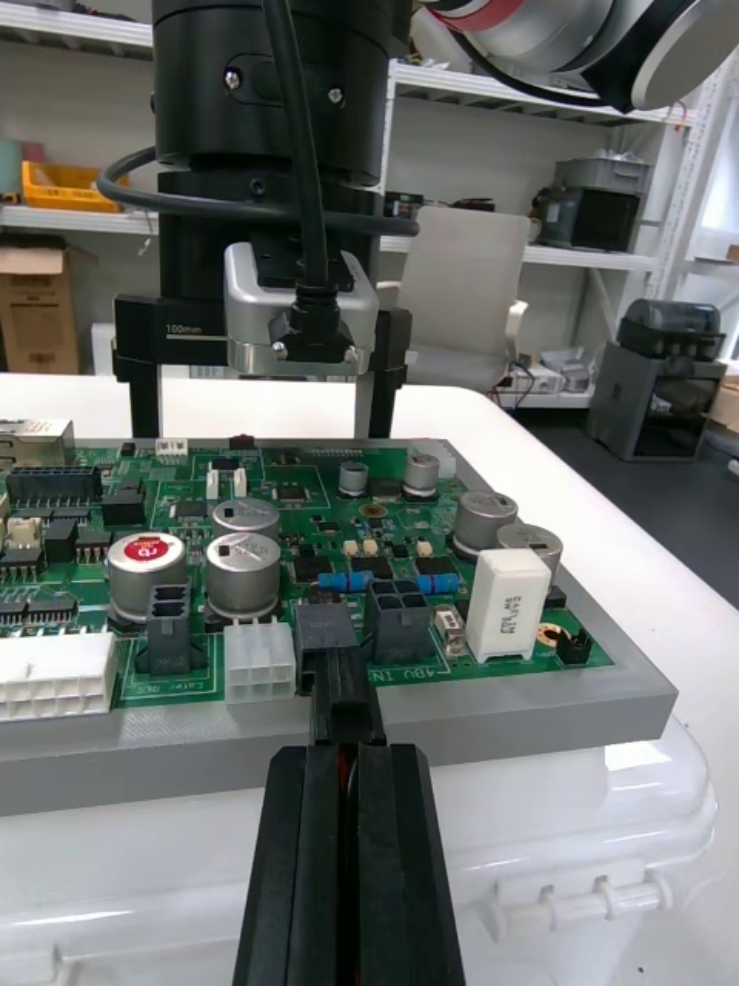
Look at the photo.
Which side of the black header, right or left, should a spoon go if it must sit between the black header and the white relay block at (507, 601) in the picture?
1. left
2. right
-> 2
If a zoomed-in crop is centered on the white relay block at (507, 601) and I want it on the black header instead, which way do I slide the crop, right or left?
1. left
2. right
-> 1
